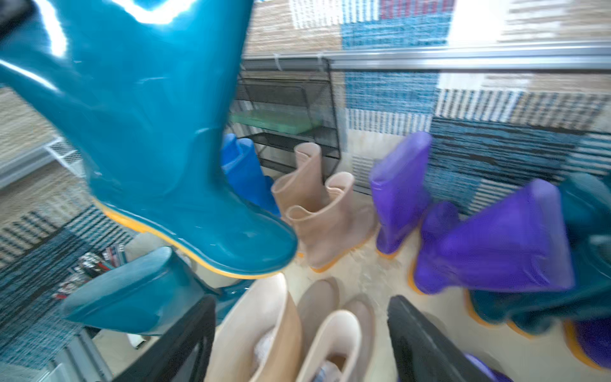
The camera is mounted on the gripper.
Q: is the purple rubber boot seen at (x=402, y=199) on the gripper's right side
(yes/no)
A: yes
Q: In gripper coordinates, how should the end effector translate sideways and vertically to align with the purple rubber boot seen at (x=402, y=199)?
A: 19.5 centimetres right; 11.9 centimetres down
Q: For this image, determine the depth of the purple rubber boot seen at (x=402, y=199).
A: 42.5 centimetres
